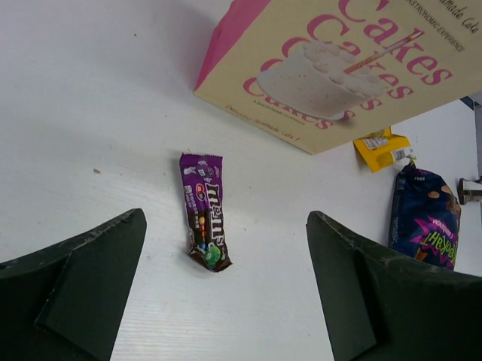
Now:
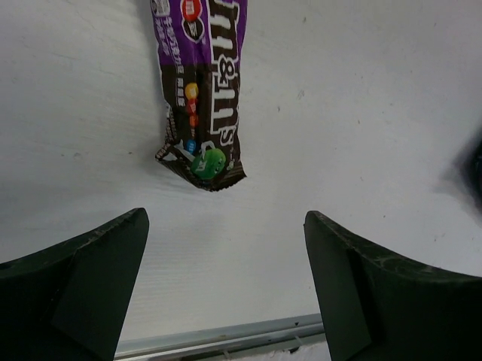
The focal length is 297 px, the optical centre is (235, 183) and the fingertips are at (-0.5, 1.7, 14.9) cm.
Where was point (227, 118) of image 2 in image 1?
[219, 232]
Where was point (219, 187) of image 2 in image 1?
[218, 270]
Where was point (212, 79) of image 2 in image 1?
[210, 214]
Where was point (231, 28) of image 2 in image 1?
[216, 194]
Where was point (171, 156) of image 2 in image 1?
[193, 251]
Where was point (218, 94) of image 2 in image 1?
[213, 220]
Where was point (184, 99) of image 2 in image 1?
[199, 224]
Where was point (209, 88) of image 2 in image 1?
[209, 218]
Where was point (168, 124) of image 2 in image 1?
[191, 238]
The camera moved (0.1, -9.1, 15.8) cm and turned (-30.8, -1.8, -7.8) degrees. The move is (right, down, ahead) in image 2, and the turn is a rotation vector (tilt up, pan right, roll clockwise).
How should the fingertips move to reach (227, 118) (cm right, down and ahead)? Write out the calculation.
Match in image 1: (219, 232)
Lens distortion: small
With the camera's turn undone = (219, 232) rotated by (30.8, 1.8, 7.8) degrees = (233, 65)
Shift in y = 65 - 118 = -53 px
Pixels from centre = 65 - 183 = -118 px
Depth = (focal length * move down - pixels from centre * move ahead) / shift = (297 * (-9.1) - (-118) * 15.8) / (-53) = (-2702.7 - (-1864.4)) / (-53) = -838.3 / (-53) = 15.8 cm
Right of the camera = (x - centre x) * depth / focal length = (227 - 235) * 15.8 / 297 = -0.4 cm
Down from the camera = (y - centre y) * depth / focal length = (118 - 183) * 15.8 / 297 = -3.5 cm
From the fingertips = (right, down, depth) - fingertips = (-0.4, -3.5, 15.8) - (-0.5, 1.7, 14.9) = (0.1, -5.2, 0.9) cm
Between the fingers? no
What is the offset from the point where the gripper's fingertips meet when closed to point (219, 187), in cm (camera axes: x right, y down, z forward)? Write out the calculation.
Match in image 1: (218, 270)
Lens distortion: small
With the camera's turn undone = (218, 270) rotated by (30.8, 1.8, 7.8) degrees = (227, 104)
Shift in y = 104 - 187 = -83 px
Pixels from centre = 104 - 183 = -79 px
Depth = (focal length * move down - pixels from centre * move ahead) / shift = (297 * (-9.1) - (-79) * 15.8) / (-83) = (-2702.7 - (-1248.2)) / (-83) = -1454.5 / (-83) = 17.5 cm
Right of the camera = (x - centre x) * depth / focal length = (219 - 235) * 17.5 / 297 = -0.9 cm
Down from the camera = (y - centre y) * depth / focal length = (187 - 183) * 17.5 / 297 = 0.2 cm
From the fingertips = (right, down, depth) - fingertips = (-0.9, 0.2, 17.5) - (-0.5, 1.7, 14.9) = (-0.4, -1.5, 2.6) cm
Between the fingers? no
